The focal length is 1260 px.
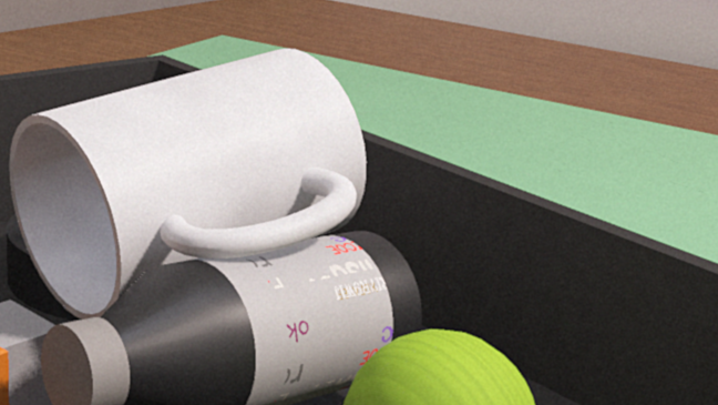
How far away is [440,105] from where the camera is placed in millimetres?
898

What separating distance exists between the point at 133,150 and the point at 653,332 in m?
0.197

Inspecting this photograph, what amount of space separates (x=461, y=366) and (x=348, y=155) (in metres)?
0.133

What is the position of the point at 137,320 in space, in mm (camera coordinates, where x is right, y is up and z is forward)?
(-68, -36, 386)

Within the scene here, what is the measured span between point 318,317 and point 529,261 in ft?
0.374

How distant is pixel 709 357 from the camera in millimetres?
444

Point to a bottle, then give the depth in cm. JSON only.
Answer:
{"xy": [234, 333], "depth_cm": 39.1}

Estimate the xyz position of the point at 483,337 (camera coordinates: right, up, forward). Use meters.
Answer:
(0.051, -0.056, 0.520)

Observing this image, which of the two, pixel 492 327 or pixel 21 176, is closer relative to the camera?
pixel 21 176

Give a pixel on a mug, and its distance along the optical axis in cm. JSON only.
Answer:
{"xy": [185, 173], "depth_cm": 43.0}

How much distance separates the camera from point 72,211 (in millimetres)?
482

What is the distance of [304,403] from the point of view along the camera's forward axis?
471mm

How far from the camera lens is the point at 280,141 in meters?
0.456

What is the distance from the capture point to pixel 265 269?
414 millimetres

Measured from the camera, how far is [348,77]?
0.955m

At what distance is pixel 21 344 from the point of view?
1.414 feet

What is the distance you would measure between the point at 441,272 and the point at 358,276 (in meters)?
0.103
